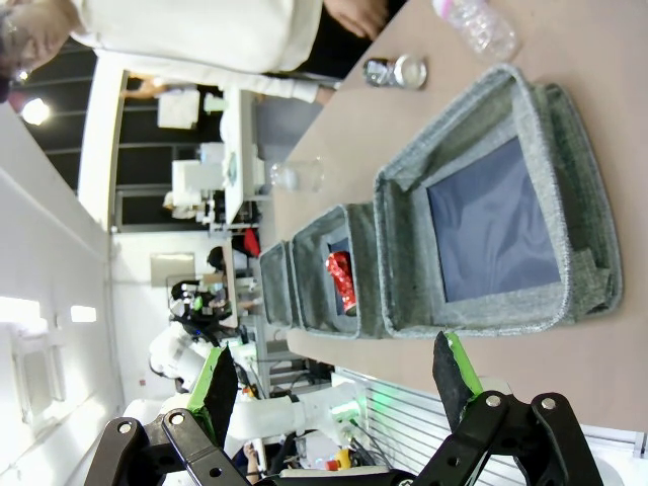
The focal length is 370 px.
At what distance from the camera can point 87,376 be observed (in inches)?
133.51

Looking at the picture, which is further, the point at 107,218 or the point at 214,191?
the point at 214,191

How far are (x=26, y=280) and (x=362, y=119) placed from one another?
2971mm

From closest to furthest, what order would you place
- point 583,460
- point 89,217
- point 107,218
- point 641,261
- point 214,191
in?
point 583,460, point 641,261, point 89,217, point 107,218, point 214,191

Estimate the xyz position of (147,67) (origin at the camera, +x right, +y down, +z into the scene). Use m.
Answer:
(-0.399, -0.422, 0.708)

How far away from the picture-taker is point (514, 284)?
35.6 centimetres

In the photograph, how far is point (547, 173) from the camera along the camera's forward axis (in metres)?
0.233

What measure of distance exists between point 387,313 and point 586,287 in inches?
10.63

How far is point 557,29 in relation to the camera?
264 millimetres

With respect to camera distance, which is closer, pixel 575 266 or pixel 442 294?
pixel 575 266

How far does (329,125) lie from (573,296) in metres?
0.689

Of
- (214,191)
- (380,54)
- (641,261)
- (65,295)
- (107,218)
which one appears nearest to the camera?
(641,261)

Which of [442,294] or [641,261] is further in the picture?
[442,294]

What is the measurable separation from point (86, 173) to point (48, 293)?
281.9cm

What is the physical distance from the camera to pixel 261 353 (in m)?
2.363

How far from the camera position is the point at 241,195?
2.071m

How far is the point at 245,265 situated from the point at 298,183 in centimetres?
512.0

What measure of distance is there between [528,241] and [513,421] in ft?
0.992

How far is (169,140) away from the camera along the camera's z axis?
5608mm

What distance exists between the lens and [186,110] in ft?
16.779

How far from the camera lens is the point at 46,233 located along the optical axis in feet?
9.165

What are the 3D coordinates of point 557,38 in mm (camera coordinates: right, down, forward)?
(234, -211, 268)

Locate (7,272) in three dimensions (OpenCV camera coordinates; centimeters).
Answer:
(-226.5, 15.0, 196.6)
